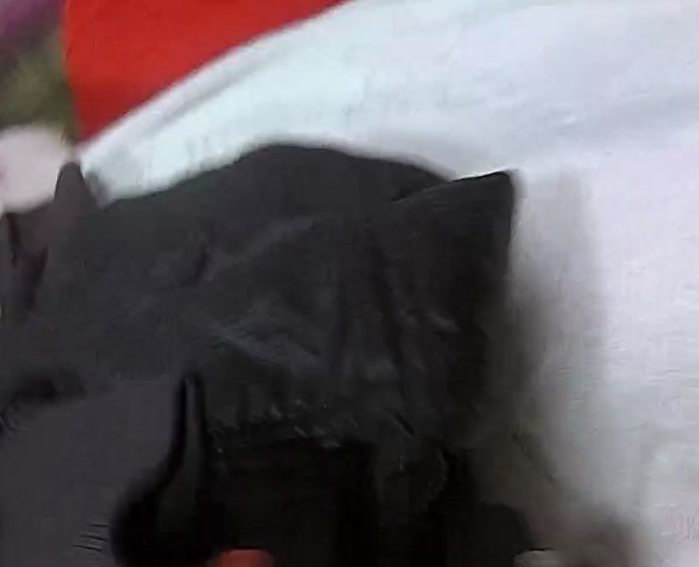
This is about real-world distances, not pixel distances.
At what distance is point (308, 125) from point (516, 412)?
0.177 metres

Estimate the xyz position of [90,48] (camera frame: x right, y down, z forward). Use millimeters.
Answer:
(-271, -246, 468)

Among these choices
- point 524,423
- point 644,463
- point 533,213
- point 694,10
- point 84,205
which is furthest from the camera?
point 84,205

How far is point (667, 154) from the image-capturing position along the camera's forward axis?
0.479 ft

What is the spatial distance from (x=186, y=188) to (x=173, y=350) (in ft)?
0.277

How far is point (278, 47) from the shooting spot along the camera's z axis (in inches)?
12.90

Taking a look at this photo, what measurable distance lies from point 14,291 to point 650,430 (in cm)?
31.0

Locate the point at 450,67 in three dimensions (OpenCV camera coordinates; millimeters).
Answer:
(45, -101, 231)

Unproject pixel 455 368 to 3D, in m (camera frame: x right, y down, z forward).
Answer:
(0.021, 0.017, 0.103)

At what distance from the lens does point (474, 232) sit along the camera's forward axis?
0.398ft

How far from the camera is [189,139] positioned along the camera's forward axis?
0.990 ft

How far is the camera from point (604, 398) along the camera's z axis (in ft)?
0.379

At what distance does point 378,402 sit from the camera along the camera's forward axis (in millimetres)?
103

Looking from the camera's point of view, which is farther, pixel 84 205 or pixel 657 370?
pixel 84 205

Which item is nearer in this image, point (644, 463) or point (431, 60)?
point (644, 463)

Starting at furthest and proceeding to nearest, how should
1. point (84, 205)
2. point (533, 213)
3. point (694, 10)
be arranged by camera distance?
point (84, 205)
point (694, 10)
point (533, 213)

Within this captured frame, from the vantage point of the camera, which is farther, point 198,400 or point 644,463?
point 198,400

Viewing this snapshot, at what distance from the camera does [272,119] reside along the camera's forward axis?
26.9 cm

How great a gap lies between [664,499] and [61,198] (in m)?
0.343

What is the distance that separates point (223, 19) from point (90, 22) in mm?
179

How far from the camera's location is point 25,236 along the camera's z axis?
30.6 centimetres

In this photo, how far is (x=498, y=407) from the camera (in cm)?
12.8
